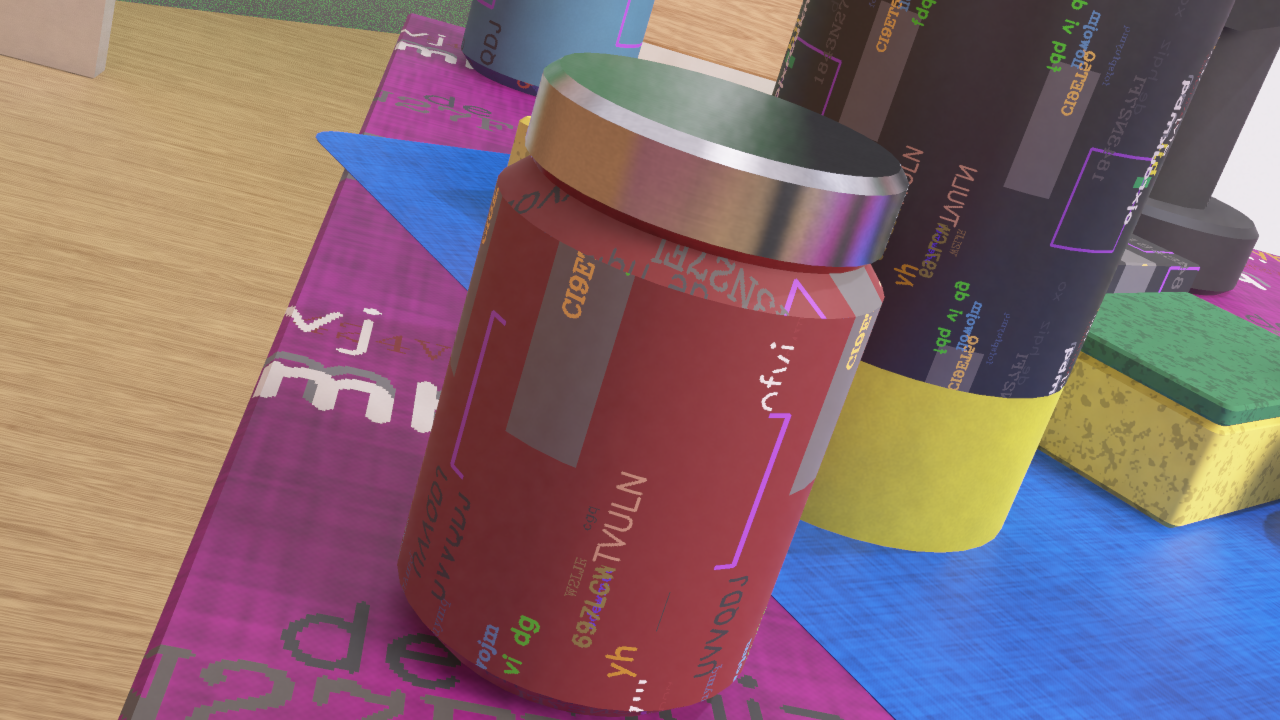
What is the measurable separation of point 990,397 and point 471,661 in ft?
0.453

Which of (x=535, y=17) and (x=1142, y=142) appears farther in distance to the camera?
(x=535, y=17)

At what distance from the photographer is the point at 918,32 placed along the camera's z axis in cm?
27.9

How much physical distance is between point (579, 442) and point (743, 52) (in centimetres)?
215.4

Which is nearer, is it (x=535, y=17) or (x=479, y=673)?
(x=479, y=673)

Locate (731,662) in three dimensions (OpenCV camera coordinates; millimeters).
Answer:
(15, 50, 228)

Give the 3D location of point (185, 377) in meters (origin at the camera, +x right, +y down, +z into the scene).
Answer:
(-0.635, 0.024, 1.949)

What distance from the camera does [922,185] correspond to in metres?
0.285

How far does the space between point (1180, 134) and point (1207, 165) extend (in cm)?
2.4

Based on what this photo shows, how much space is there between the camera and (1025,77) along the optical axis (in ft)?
0.899

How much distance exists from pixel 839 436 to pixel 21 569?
1354 mm

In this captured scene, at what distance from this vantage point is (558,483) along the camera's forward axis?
20.4cm

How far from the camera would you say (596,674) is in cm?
21.4

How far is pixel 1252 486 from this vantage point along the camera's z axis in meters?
0.396

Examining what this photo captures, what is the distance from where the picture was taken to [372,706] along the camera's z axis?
8.30 inches

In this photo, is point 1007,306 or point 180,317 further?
point 180,317

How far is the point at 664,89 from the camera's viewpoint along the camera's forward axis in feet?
0.703
